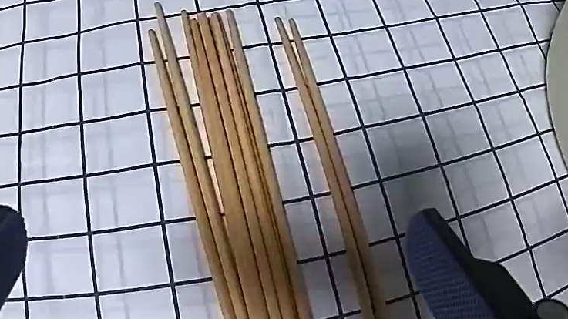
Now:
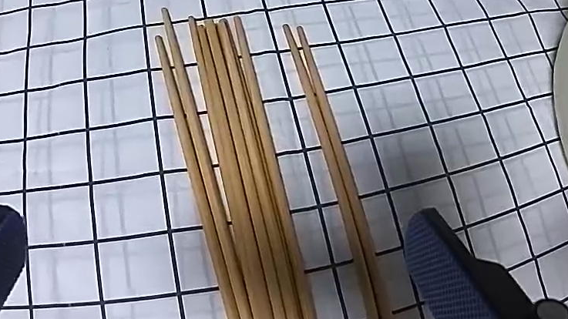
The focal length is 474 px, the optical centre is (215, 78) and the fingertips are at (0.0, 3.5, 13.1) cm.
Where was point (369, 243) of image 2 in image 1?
[362, 234]
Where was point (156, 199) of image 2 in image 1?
[150, 191]
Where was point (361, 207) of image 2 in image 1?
[354, 198]
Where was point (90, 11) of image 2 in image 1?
[84, 6]
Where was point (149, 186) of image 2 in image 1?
[142, 177]
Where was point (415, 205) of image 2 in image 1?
[407, 196]
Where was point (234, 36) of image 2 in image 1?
[227, 30]
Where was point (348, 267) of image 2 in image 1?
[341, 258]
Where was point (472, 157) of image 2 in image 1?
[465, 148]
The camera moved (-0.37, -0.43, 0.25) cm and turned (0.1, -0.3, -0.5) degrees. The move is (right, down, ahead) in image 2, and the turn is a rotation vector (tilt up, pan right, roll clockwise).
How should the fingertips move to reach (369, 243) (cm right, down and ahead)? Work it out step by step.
Same point in image 1: (362, 234)
Lens distortion: too large to triangulate
Depth ≈ 26.6 cm
Right of the camera ≈ 9.4 cm
Down from the camera ≈ 10.1 cm
Offset = (right, down, depth) − fingertips = (9.4, 10.1, 26.6) − (0.0, 3.5, 13.1) = (9.4, 6.6, 13.5) cm
Between the fingers? no
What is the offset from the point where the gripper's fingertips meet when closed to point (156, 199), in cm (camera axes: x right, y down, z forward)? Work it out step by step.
Same point in image 1: (150, 191)
Lens distortion: small
With the camera's turn undone = (150, 191) rotated by (-0.1, 0.3, 0.5) degrees = (152, 191)
Parallax in y = 191 − 199 = -8 px, too small to triangulate
Depth ≈ 28.5 cm
Right of the camera ≈ -3.7 cm
Down from the camera ≈ 7.5 cm
Offset = (right, down, depth) − fingertips = (-3.7, 7.5, 28.5) − (0.0, 3.5, 13.1) = (-3.7, 4.0, 15.4) cm
Between the fingers? no
